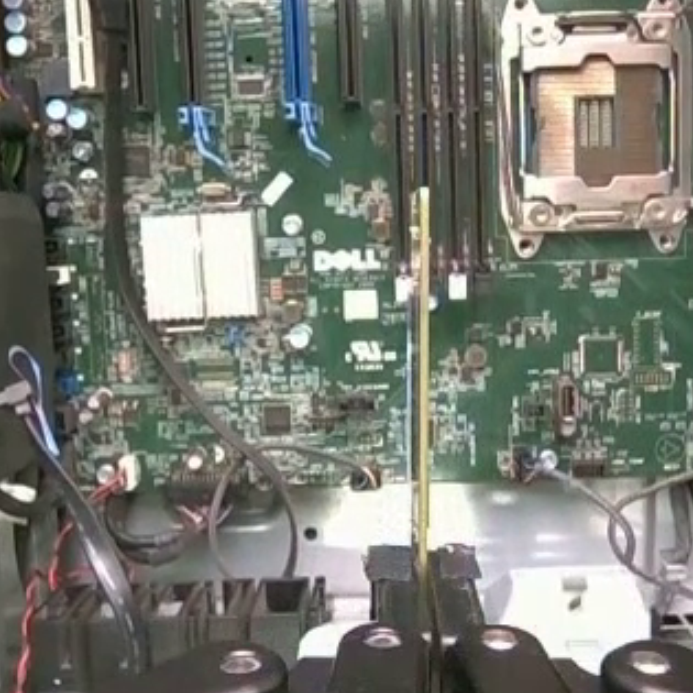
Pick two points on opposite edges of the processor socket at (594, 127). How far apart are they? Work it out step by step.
Real span: about 8.4 cm
Edge pixels: (591, 12), (598, 229)
Span in pixels = sqrt((598 - 591)^2 + (229 - 12)^2) = 217 px
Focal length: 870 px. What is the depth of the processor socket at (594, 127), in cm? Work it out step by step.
Distance from the camera = focal length * real span / span in pixels = 870 * 8.4 / 217 = 33.7 cm
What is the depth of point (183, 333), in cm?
35.2
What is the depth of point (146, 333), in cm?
34.6
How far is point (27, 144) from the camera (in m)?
0.311
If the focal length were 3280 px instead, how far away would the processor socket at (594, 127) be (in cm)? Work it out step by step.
Distance from the camera = focal length * real span / span in pixels = 3280 * 8.4 / 217 = 127.0 cm
